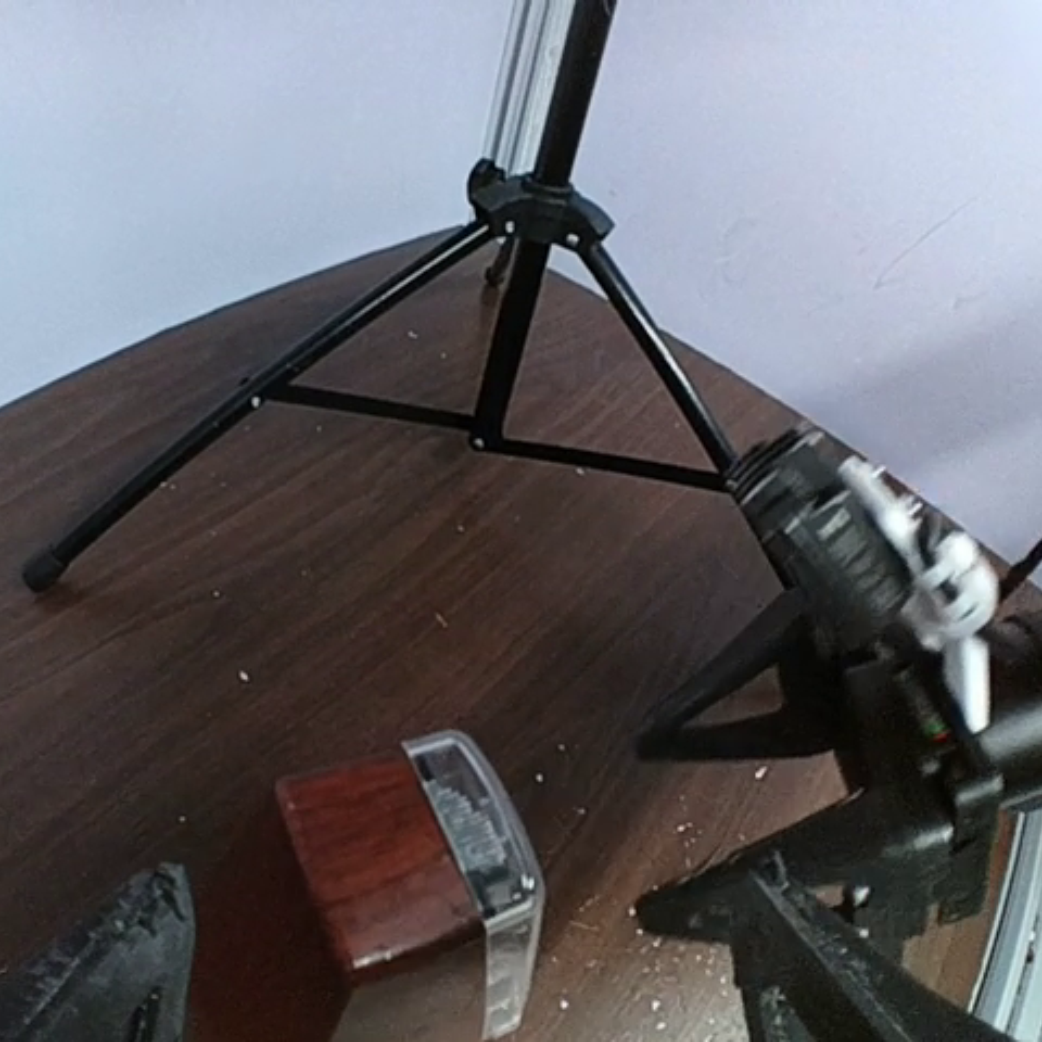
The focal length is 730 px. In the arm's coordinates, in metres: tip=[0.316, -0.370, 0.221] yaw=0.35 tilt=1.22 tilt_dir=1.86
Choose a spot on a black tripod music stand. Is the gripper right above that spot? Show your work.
Black tripod music stand: pixel (532, 211)
Spot straight below the gripper: (445, 940)
Offset right in the picture ≈ 0.035 m
Offset up in the picture ≈ 0.311 m
Picture right, in the arm's axes = (cos(yaw), sin(yaw)) = (cos(0.35), sin(0.35)) = (0.939, 0.343)
Picture up, in the arm's axes = (-sin(yaw), cos(yaw)) = (-0.343, 0.939)
Move = offset right · picture right + offset up · picture up = 0.035 · (0.939, 0.343) + 0.311 · (-0.343, 0.939) = (-0.074, 0.304) m
Target = tip + move = (0.316, -0.370) + (-0.074, 0.304) = (0.242, -0.066) m
Length of the move = √((-0.074)² + 0.304²) = 0.313 m
Lined up (within 0.02 m)? 0.313 ≥ 0.02, so no
